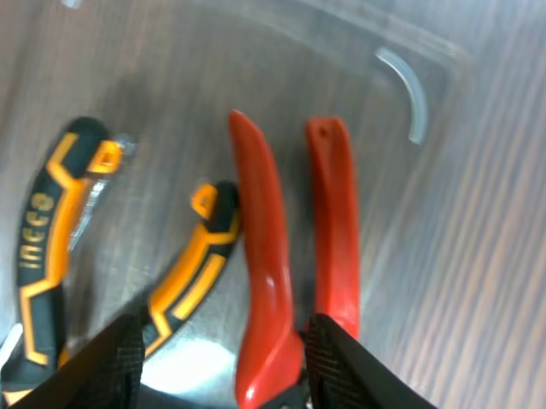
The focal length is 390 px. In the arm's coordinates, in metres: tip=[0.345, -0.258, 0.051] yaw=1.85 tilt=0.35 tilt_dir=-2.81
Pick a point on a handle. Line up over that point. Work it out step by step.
Handle: at (177, 295)
Where the gripper would land: (227, 278)
Offset right in the image ≈ -0.017 m
Offset up in the image ≈ -0.005 m
Image right, in the arm's axes = (cos(yaw), sin(yaw)) = (cos(1.85), sin(1.85)) = (-0.276, 0.961)
Image up, in the arm's axes = (-sin(yaw), cos(yaw)) = (-0.961, -0.276)
Move = offset right × image right + offset up × image up = -0.017 × (-0.276, 0.961) + (-0.005) × (-0.961, -0.276) = (0.009, -0.015) m
Target = tip + move = (0.345, -0.258) + (0.009, -0.015) = (0.354, -0.273) m
Distance to move = √(0.009² + (-0.015)²) = 0.017 m
Lined up to begin with (within 0.02 m)? 0.017 < 0.02, so yes
